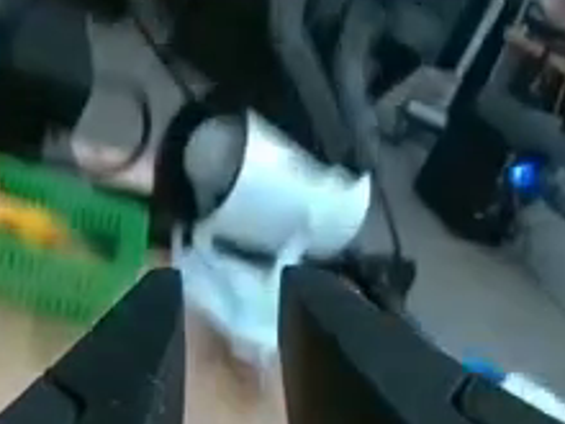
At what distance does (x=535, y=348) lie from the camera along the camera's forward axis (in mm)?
3048

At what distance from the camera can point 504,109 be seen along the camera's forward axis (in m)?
3.756

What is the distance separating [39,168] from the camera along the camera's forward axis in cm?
67.2

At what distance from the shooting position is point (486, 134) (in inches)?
147.96

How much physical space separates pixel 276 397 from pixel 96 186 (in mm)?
227

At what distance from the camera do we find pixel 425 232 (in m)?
3.599

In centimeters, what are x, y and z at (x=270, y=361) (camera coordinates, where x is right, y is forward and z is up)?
(-1.1, 64.2, -11.2)

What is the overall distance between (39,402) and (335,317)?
35 mm

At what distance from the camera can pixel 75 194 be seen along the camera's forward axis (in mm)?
631

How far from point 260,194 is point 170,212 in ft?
0.248

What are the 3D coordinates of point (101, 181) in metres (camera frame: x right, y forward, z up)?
(-0.156, 0.706, 0.027)

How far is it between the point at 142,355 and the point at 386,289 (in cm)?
76.9

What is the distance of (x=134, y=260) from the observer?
0.594 meters

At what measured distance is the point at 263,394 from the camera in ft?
2.054

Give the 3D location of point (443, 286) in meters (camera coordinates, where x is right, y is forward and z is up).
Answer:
(0.573, 3.183, -0.269)

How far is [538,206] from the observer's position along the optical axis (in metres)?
3.733
